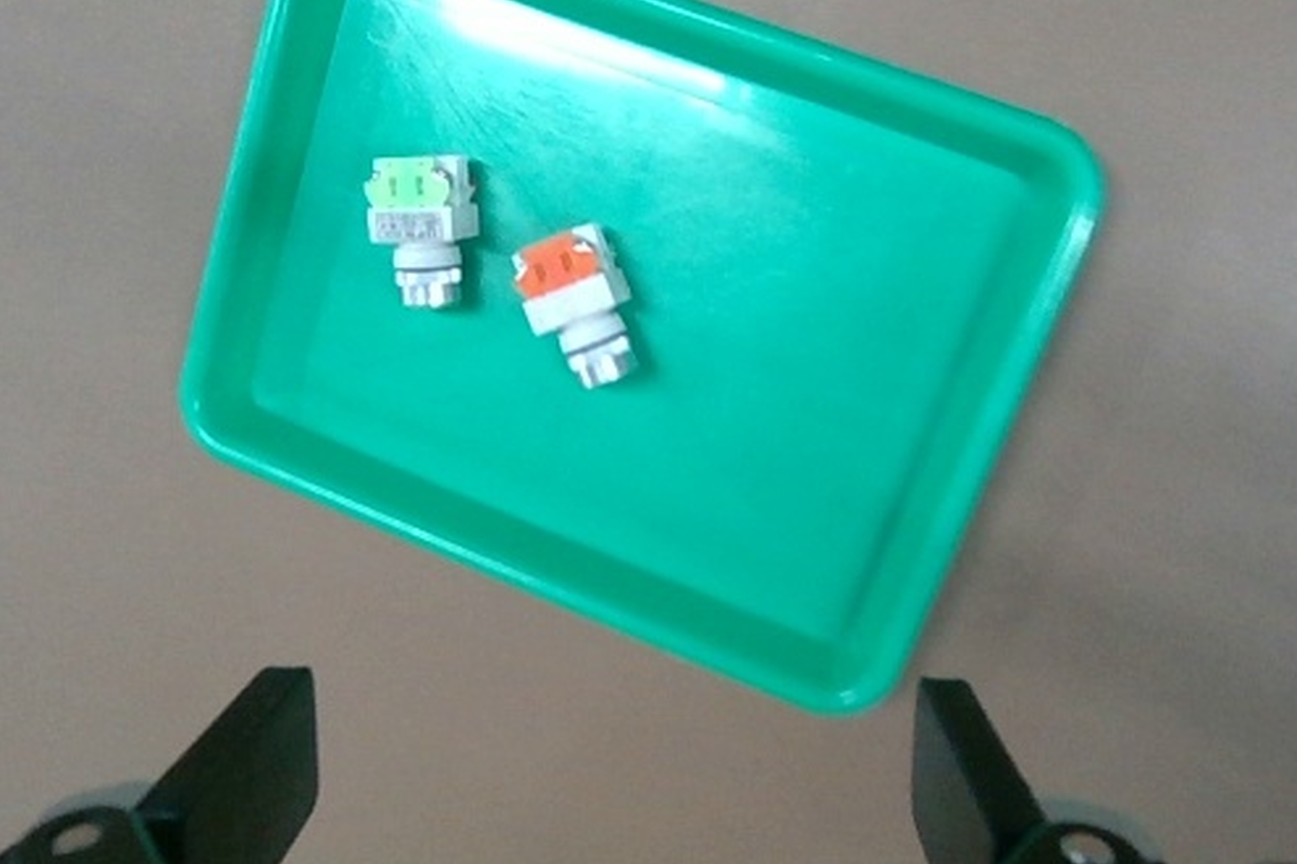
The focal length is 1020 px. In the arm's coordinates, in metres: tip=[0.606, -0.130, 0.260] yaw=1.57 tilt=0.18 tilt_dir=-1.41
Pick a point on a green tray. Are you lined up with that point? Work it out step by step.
Green tray: pixel (849, 235)
Spot straight below the gripper: (771, 424)
Gap right in the picture: about 0.033 m
Gap up in the picture: about 0.078 m
Picture right, in the arm's axes = (cos(yaw), sin(yaw)) = (cos(1.57), sin(1.57)) = (0.001, 1.000)
Picture up, in the arm's axes = (-sin(yaw), cos(yaw)) = (-1.000, 0.001)
Move = gap right * picture right + gap up * picture up = 0.033 * (0.001, 1.000) + 0.078 * (-1.000, 0.001) = (-0.078, 0.033) m
New position = tip + move = (0.606, -0.130) + (-0.078, 0.033) = (0.528, -0.097) m
Length of the move = sqrt((-0.078)^2 + 0.033^2) = 0.085 m
Lined up (within 0.02 m)? 0.085 >= 0.02, so no
